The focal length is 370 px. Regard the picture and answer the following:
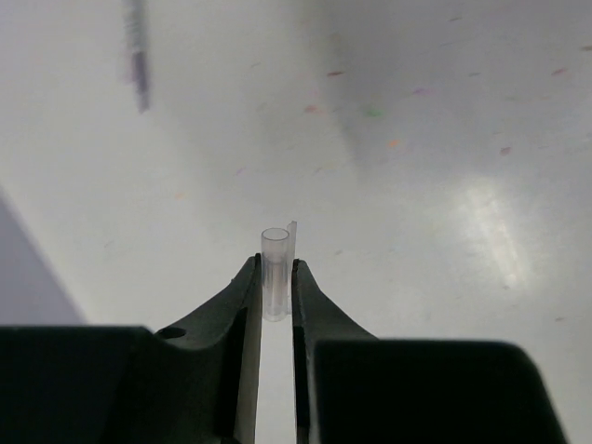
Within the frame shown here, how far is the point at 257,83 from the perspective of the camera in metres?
0.255

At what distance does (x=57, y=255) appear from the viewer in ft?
1.647

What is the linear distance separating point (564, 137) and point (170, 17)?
0.875 feet

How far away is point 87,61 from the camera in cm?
32.6

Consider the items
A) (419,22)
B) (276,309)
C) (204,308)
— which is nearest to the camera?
(204,308)

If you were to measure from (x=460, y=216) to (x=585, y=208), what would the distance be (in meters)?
0.062

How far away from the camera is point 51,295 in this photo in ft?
1.590

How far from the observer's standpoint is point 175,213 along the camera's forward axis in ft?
1.143

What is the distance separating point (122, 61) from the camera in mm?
307

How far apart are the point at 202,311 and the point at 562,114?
0.644 ft

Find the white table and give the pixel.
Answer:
[436,138]

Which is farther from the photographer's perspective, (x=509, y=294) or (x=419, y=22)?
(x=509, y=294)

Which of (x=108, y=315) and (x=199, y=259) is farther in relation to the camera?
(x=108, y=315)

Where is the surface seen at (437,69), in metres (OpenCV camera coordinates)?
(0.078, -0.084, 0.200)

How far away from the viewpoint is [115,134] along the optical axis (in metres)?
0.346

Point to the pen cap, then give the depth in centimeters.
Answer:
[275,263], 14.2 centimeters

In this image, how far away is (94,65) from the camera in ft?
1.063

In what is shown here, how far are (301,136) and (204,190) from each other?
110 millimetres

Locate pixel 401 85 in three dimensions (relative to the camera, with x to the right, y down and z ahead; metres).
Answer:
(0.061, -0.079, 0.211)
